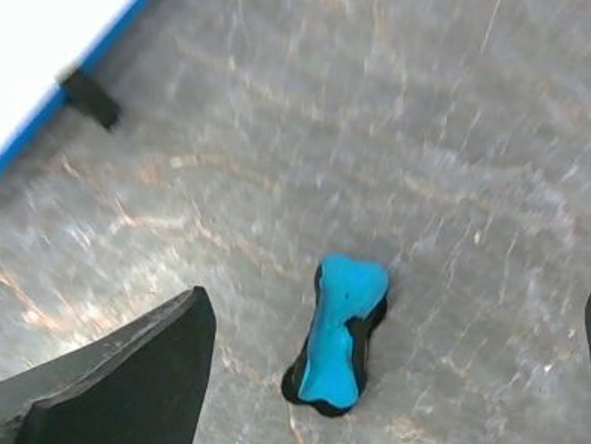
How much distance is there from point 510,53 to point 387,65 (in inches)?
2.92

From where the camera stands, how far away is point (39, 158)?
0.372 meters

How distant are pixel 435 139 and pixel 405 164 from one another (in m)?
0.023

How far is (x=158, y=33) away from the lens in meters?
0.384

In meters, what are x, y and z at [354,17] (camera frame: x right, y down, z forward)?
(0.035, -0.120, 0.381)

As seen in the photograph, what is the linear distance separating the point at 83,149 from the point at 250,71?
0.099 meters

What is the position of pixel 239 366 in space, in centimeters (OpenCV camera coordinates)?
(-2.7, 7.4, 34.3)

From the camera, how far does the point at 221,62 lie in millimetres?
379

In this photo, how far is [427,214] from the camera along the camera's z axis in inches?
13.92

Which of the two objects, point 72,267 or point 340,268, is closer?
point 340,268

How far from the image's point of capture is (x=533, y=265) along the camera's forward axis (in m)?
0.344

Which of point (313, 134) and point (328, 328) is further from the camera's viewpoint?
point (313, 134)

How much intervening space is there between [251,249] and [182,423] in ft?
0.736

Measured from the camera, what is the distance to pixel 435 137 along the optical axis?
36.2 cm

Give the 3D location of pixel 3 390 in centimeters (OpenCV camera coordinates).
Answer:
(-3.9, 2.3, 9.7)

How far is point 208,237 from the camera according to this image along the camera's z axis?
14.10 inches

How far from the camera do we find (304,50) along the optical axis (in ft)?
1.239

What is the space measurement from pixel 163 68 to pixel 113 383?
0.989ft

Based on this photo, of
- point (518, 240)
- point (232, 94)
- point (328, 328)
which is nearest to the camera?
point (328, 328)

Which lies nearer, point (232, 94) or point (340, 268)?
point (340, 268)

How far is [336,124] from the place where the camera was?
368mm

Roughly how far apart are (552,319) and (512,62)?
152mm

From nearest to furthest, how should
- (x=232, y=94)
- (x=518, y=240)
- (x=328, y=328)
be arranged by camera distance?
(x=328, y=328) → (x=518, y=240) → (x=232, y=94)
